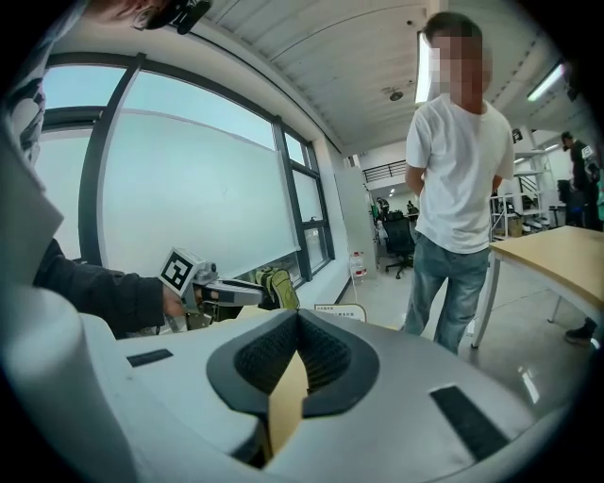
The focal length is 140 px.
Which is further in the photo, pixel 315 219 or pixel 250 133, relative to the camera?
pixel 315 219

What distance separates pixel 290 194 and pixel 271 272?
95.7cm

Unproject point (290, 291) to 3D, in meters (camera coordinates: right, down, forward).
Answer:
(-0.069, 0.394, 1.055)

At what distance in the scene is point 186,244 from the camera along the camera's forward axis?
2.432ft

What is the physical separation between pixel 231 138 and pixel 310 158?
1.590m

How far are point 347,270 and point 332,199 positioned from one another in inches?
45.90

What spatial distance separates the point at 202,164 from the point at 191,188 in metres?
0.219

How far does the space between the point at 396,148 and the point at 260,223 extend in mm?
8025

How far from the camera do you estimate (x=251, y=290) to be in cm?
24.7

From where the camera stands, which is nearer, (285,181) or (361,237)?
(285,181)

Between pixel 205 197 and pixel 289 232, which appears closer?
pixel 205 197

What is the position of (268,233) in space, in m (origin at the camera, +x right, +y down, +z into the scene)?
(-0.293, -0.070, 1.336)

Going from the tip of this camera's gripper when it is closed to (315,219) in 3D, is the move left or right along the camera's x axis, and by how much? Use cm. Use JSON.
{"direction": "right", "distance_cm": 25.6}

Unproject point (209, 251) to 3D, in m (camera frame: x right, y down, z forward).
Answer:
(-0.604, 0.071, 0.860)

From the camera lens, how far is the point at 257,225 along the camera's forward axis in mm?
1233

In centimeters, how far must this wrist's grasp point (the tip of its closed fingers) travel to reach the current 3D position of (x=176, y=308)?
23.8

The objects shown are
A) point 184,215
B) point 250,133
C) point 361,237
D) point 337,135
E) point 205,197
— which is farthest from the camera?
point 337,135

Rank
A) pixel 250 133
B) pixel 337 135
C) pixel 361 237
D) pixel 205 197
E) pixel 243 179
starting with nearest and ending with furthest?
pixel 205 197 → pixel 243 179 → pixel 250 133 → pixel 361 237 → pixel 337 135

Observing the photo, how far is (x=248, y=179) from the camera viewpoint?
120.2cm

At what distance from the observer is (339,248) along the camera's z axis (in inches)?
90.94

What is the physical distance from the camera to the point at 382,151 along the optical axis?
5972 millimetres

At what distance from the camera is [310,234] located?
2.111 m

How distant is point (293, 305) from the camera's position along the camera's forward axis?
1033 millimetres

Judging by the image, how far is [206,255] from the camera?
2.754 feet

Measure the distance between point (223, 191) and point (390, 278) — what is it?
239.8 cm

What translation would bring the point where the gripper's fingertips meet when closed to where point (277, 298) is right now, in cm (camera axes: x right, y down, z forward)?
(-14.2, 35.3, 84.5)

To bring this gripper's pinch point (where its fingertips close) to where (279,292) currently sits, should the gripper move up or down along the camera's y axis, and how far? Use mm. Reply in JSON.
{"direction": "down", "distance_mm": 316}
